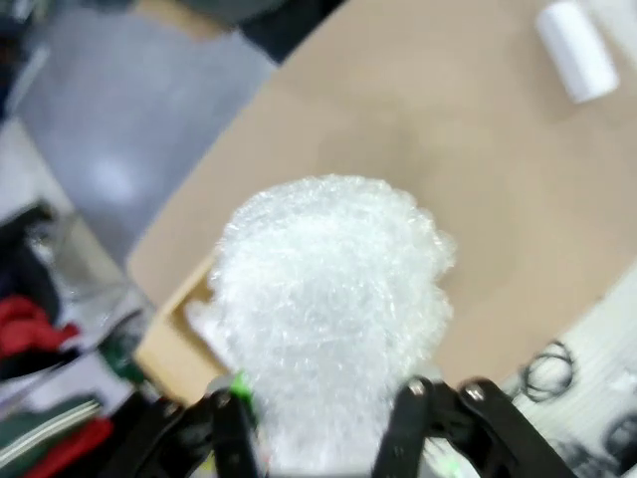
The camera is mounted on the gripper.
* **true distance the spot at pixel (355, 442) to the spot at pixel (392, 283):** 54 millimeters
* **true distance the spot at pixel (100, 373) to the spot at pixel (188, 48):** 1984 millimeters
* **true distance the spot at pixel (487, 82) to the spot at pixel (565, 457):** 905 millimeters
* **the spot at pixel (100, 373) or the spot at pixel (188, 48) in front:** the spot at pixel (188, 48)
* **the spot at pixel (355, 442) camera range:** 106 millimeters
* **distance from camera to the spot at pixel (487, 82):** 431 millimeters
* **depth to the spot at pixel (565, 457):** 663 millimeters
